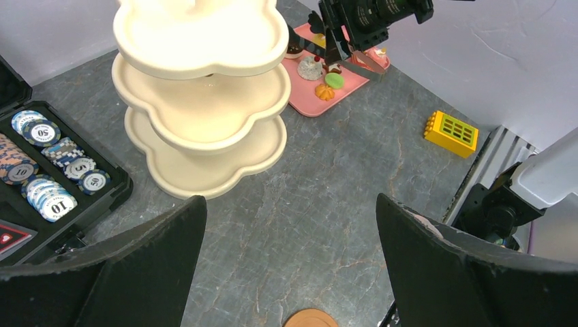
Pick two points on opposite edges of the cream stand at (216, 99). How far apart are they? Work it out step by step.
True size ≈ 21.9 cm
Opposite edges: (122, 99), (287, 99)
Apparent size = 287 - 122 = 165 px
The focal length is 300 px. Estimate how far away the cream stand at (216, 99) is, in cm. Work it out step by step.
Distance from the camera = focal length * true size / apparent size = 300 * 21.9 / 165 = 39.8 cm
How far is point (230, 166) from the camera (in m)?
0.51
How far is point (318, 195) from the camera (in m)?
0.52
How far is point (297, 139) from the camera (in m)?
0.57
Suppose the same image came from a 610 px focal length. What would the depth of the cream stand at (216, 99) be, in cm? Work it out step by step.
Distance from the camera = focal length * true size / apparent size = 610 * 21.9 / 165 = 81.0 cm
